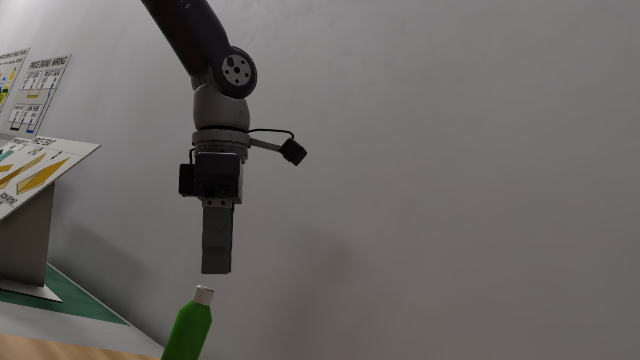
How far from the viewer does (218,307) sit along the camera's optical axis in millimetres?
793

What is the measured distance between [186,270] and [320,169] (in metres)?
0.301

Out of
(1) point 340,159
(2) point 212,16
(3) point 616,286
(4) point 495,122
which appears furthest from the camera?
(1) point 340,159

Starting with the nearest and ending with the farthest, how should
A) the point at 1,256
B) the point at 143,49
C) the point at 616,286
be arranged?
1. the point at 616,286
2. the point at 1,256
3. the point at 143,49

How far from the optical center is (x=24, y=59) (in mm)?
2198

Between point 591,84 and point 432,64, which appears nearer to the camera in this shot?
point 591,84

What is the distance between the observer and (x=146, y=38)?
1.367 metres

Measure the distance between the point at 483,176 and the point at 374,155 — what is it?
0.158 metres

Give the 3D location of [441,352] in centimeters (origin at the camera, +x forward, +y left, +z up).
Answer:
(53.3, -11.8, -16.8)

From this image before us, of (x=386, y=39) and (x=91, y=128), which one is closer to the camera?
(x=386, y=39)

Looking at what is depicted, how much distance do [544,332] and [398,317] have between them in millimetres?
154

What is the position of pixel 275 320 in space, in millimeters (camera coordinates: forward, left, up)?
(704, 57, -181)

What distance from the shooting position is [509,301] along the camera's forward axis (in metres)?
0.504

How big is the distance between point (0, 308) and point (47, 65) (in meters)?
1.410

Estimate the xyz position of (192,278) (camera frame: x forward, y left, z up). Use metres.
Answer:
(0.864, 0.201, -0.156)

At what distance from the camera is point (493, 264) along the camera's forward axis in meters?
0.528

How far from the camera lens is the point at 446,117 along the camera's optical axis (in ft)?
2.068

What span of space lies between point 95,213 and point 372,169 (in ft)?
2.529

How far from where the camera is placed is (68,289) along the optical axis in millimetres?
1036

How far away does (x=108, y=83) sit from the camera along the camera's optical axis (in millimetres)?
1440

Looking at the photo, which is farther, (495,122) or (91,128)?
(91,128)

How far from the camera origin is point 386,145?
2.229ft

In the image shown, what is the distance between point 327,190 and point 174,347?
27.0 cm
